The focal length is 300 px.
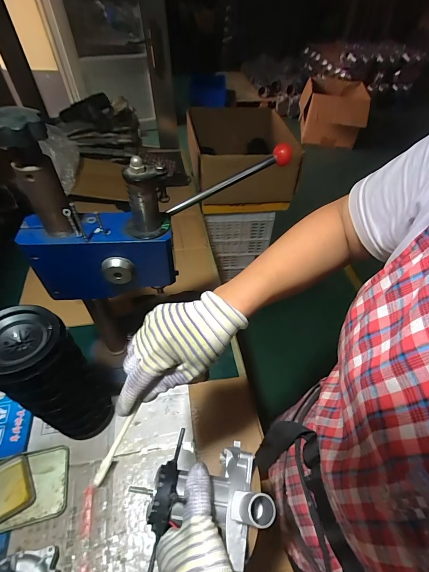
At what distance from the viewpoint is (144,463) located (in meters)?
0.580

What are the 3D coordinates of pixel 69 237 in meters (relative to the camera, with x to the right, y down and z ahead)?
(-0.197, -0.066, 0.435)

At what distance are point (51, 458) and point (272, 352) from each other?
1.100 metres

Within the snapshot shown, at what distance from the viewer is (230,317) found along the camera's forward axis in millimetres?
322

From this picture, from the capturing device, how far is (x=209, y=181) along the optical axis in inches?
47.24

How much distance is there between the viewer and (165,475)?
30.3cm

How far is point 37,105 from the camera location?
169.8cm

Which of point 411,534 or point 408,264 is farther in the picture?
point 408,264

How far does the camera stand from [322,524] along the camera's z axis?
0.960 feet

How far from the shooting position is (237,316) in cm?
32.2

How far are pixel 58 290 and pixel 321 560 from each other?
0.499 metres

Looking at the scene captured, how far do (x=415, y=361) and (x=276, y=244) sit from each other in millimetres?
239

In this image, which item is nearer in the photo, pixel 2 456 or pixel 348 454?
pixel 348 454

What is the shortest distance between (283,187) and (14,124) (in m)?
1.062

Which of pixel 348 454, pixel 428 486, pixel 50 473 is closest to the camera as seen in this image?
pixel 428 486

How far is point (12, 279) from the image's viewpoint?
3.309ft

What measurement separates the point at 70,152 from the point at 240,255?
82.4 centimetres

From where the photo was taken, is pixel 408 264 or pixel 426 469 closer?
pixel 426 469

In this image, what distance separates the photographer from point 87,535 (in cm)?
50.9

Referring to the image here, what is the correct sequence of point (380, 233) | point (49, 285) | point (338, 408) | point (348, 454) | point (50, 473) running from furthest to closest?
point (50, 473), point (49, 285), point (380, 233), point (338, 408), point (348, 454)

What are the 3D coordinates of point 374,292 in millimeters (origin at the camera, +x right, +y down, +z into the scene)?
(135, 5, 241)

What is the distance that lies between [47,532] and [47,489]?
6.8cm

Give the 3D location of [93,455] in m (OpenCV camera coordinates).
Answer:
(-0.237, 0.337, 0.595)
